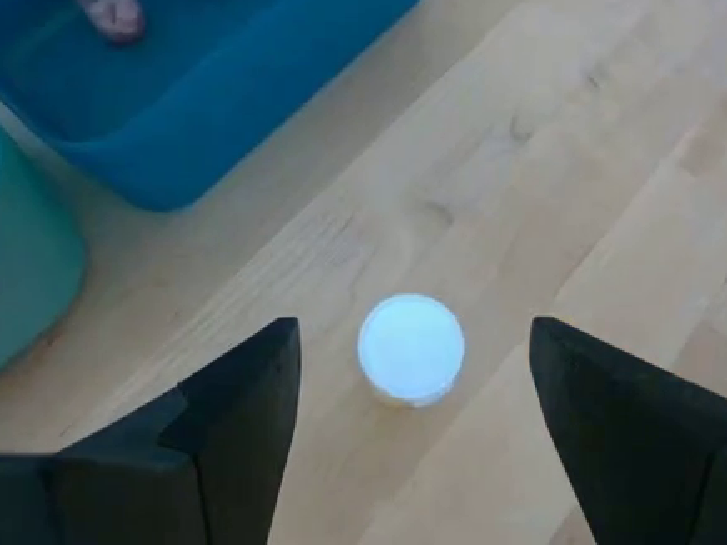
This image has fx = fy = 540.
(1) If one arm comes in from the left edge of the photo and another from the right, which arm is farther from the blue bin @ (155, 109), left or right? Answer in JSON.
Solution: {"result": "right"}
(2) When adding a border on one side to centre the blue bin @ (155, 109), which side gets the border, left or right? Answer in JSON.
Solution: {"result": "left"}
